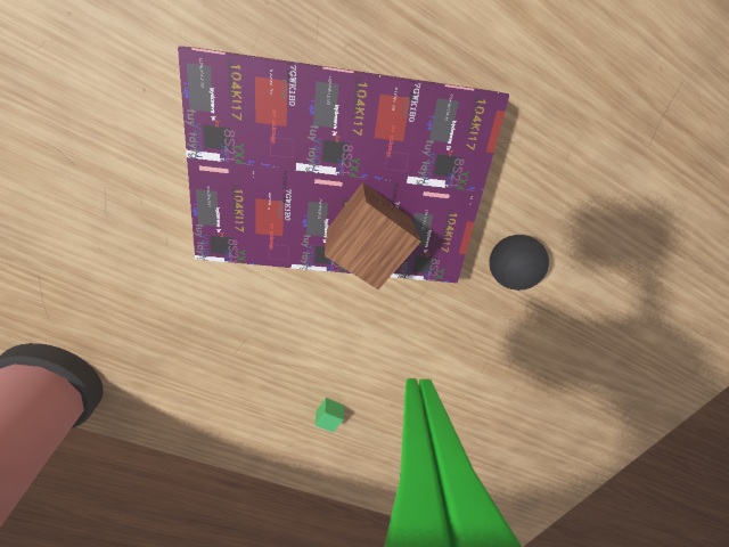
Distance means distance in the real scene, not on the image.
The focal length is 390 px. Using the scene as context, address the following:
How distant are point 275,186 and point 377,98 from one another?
8.4 centimetres

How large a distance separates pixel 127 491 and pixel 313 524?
74.3 centimetres

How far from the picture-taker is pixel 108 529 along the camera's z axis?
1.591 meters

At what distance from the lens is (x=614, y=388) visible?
1.314 feet

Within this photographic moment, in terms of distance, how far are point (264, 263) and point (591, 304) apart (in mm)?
285

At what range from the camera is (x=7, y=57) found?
239 mm

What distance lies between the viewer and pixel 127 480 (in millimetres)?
1452

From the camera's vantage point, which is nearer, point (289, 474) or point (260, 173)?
point (260, 173)

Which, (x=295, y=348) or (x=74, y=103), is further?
(x=295, y=348)

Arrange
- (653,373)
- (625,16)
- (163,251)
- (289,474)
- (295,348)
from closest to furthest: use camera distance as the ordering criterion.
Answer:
(625,16) < (163,251) < (295,348) < (653,373) < (289,474)

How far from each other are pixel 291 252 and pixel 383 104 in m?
0.116

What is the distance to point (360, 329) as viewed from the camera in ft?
1.149

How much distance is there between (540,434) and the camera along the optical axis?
0.429m

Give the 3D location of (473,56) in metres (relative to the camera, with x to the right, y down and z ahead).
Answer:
(0.070, -0.140, 0.251)

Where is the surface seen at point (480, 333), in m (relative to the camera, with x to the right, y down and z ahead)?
(0.106, 0.055, 0.359)

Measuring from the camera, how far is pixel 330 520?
1.636 metres

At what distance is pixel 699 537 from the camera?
1.846 m
